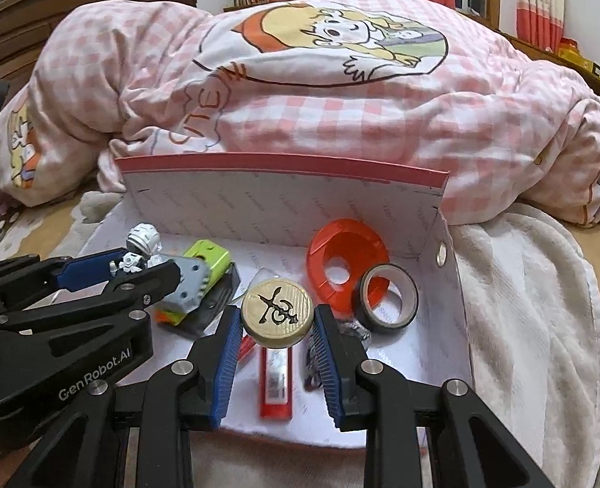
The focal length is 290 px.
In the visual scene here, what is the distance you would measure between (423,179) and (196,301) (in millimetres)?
174

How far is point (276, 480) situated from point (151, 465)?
121 millimetres

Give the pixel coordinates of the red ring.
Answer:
(346, 260)

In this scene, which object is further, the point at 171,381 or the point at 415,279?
the point at 415,279

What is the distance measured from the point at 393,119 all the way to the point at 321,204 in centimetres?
9.7

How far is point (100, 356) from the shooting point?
6.6 centimetres

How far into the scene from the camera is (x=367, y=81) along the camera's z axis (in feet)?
0.770

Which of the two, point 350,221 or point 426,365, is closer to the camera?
point 426,365

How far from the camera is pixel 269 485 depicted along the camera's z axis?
119 millimetres

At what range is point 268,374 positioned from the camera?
0.162 metres

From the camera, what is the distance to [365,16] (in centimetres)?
31.2

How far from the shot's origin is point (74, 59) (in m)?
0.232

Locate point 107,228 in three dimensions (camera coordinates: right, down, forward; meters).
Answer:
(-0.170, -0.013, 0.212)

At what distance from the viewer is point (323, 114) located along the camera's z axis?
236mm

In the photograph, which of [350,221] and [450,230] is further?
[450,230]

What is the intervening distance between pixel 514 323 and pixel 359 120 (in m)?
0.212

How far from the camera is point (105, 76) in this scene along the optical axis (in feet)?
0.856

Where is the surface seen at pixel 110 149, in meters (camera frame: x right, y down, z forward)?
(-0.259, -0.130, 0.315)
